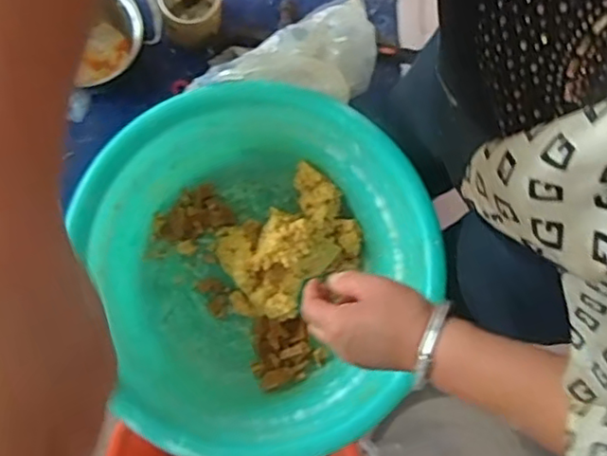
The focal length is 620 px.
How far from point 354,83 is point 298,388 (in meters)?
0.422

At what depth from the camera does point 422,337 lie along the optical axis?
465 mm

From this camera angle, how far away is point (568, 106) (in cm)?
23.1

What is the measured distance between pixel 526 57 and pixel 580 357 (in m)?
0.157

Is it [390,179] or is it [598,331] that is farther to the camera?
[390,179]

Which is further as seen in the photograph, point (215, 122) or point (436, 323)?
point (215, 122)

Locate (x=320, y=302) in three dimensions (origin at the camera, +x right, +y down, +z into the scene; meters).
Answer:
(0.014, 0.062, 0.514)

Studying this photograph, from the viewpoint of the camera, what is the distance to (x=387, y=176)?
2.538 feet

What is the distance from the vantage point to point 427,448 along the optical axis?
1.175 m

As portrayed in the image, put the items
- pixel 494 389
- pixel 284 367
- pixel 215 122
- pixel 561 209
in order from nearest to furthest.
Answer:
pixel 561 209, pixel 494 389, pixel 215 122, pixel 284 367

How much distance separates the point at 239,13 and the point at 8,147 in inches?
31.35

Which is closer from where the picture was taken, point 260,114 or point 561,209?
point 561,209

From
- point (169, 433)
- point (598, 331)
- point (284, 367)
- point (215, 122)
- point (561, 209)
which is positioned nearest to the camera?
point (561, 209)

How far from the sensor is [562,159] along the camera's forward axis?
0.700 feet

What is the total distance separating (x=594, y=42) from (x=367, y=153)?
0.559 metres

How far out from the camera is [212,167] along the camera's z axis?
2.768 ft

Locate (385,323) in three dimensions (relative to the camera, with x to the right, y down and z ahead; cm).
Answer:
(6.3, 7.3, 48.0)

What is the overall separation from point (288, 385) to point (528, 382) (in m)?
0.460

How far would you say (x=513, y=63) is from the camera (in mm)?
235

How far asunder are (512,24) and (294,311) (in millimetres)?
632

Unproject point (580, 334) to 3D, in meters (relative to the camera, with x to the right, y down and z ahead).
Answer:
(0.130, 0.050, 0.302)

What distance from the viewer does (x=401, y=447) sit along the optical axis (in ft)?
3.710

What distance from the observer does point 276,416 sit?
0.761m
